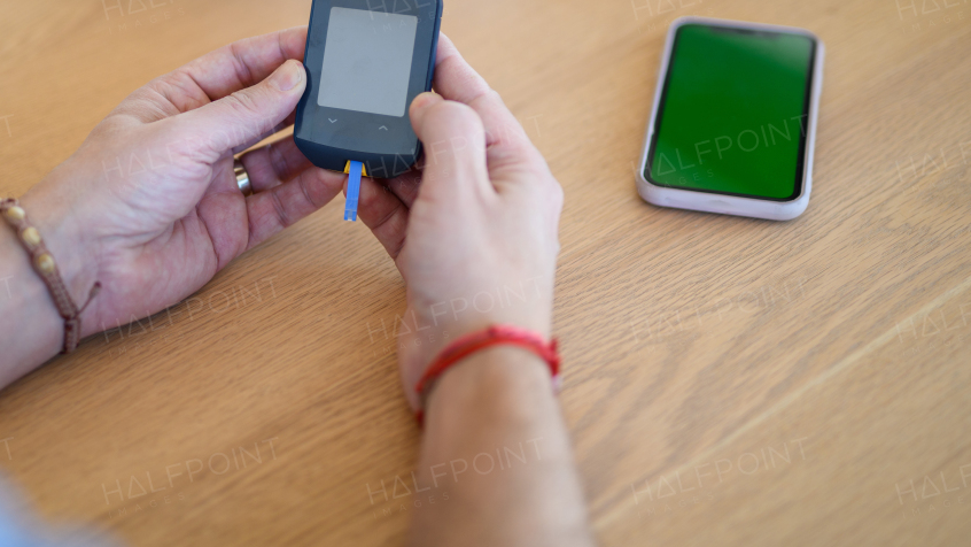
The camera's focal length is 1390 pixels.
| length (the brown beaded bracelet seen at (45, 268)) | 6.3 cm |
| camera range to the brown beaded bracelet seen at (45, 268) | 53.0 cm |
